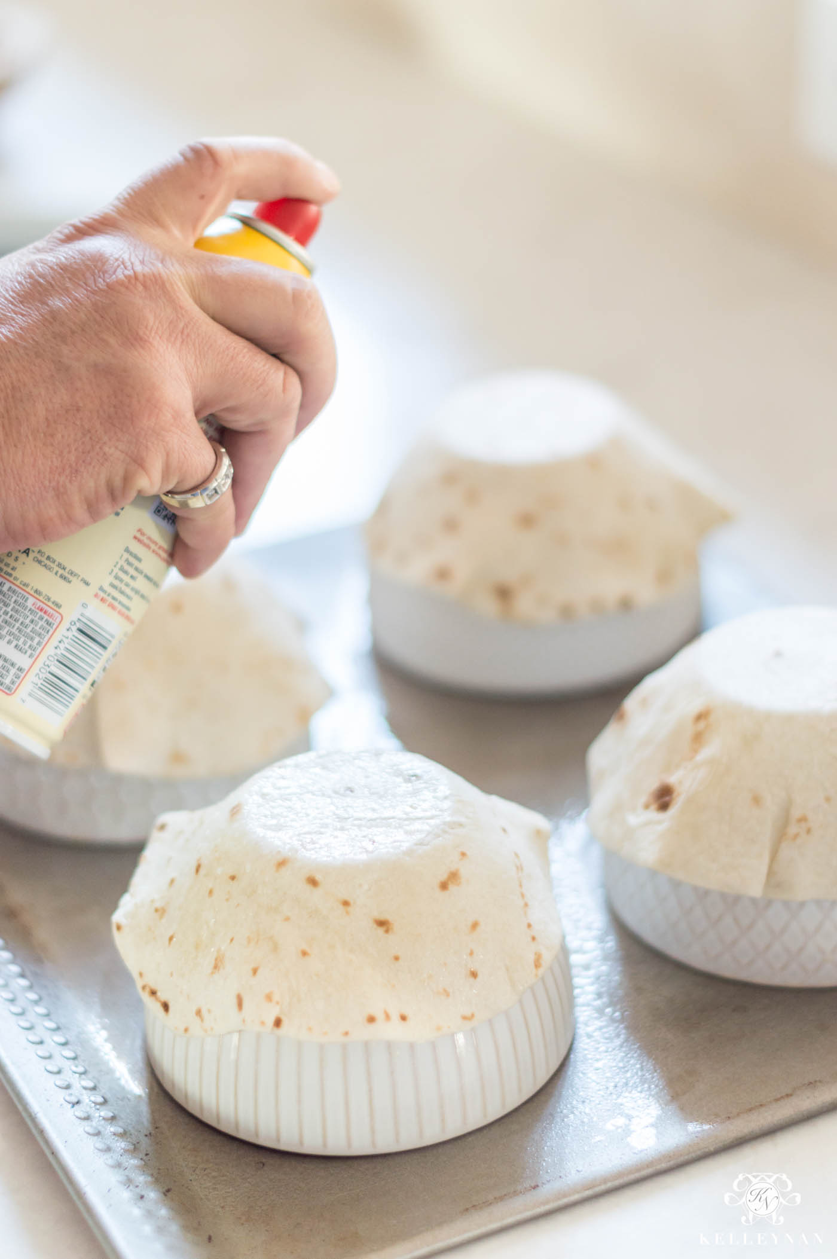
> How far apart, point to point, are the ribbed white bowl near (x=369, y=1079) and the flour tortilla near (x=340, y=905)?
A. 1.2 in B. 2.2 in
B. 2.2 in
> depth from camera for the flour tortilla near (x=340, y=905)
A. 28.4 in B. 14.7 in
A. 28.4 in
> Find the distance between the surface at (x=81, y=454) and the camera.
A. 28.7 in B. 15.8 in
A. 28.7 in
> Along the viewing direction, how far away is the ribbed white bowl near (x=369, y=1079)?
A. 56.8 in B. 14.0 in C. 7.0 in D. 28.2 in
D. 28.2 in
